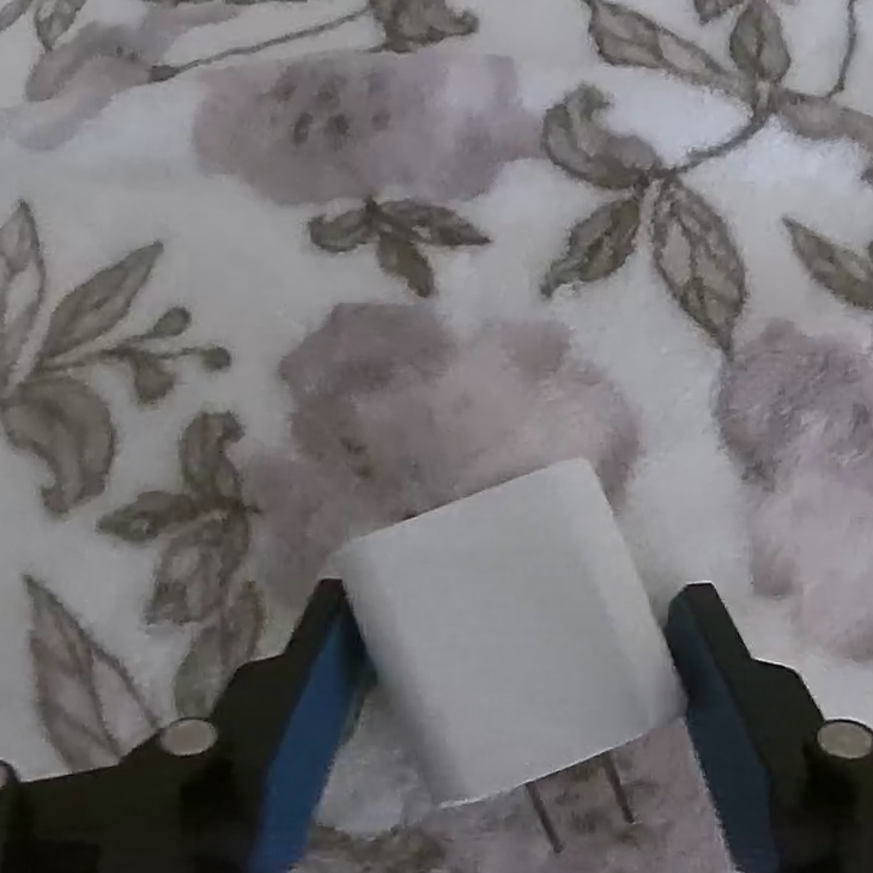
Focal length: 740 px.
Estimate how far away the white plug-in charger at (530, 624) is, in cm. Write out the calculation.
Actual span ≈ 4.0 cm
Opposite edges: (382, 687), (639, 578)
Span in the image = √((639 - 382)² + (687 - 578)²) = 279 px
Depth = focal length · actual span / span in the image = 740 · 4.0 / 279 = 10.6 cm
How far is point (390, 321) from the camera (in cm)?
14.1
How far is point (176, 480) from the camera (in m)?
0.131
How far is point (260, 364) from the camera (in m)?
0.138
